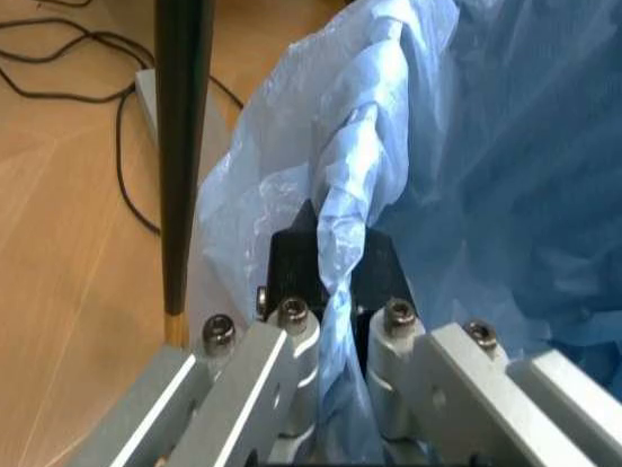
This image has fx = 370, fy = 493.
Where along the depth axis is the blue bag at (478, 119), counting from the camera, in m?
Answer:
Close to 0.174 m.
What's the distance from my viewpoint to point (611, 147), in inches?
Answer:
About 6.7 in.
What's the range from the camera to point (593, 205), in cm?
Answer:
Its depth is about 18.2 cm.
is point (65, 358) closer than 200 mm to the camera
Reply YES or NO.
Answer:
NO
